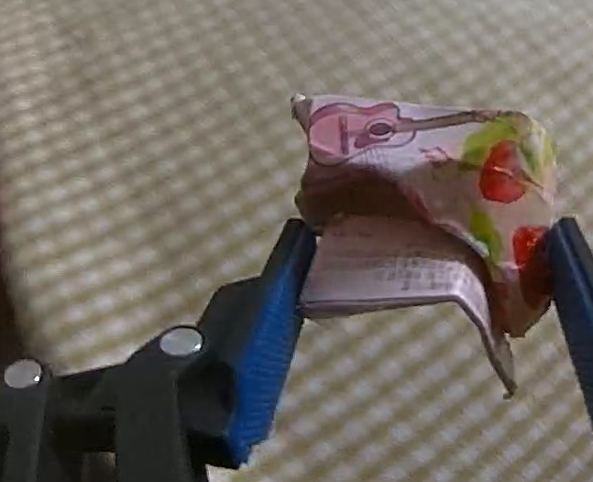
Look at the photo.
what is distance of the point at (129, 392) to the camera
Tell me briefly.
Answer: Somewhere near 0.077 m.
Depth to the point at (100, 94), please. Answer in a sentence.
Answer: The camera is 0.240 m from the point at (100, 94).
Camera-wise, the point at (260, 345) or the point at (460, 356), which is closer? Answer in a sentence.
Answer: The point at (260, 345) sits closer.
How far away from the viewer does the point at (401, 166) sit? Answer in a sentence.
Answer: The depth is 0.112 m.
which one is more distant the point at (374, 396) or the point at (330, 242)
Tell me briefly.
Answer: Looks like the point at (374, 396).
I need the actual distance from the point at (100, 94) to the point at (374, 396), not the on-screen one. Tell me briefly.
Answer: About 0.169 m, straight-line.
